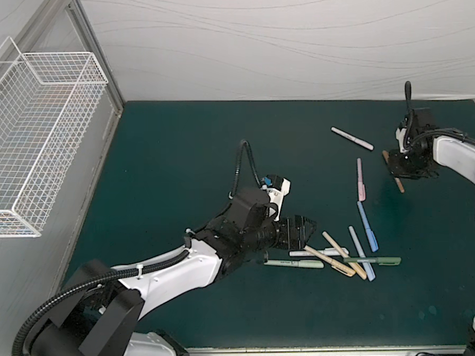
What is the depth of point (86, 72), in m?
0.740
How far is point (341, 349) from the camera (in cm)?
80.2
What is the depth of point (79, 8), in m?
0.992
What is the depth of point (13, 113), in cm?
75.1
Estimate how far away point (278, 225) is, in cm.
77.1
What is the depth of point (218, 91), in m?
1.237
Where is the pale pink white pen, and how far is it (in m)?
(351, 138), 1.153 m
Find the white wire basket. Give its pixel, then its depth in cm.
(3, 158), 70.3 cm
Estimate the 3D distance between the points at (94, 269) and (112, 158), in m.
0.733
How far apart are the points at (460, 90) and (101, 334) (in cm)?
118.1
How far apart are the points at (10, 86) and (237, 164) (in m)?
0.470
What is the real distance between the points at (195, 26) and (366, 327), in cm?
85.3
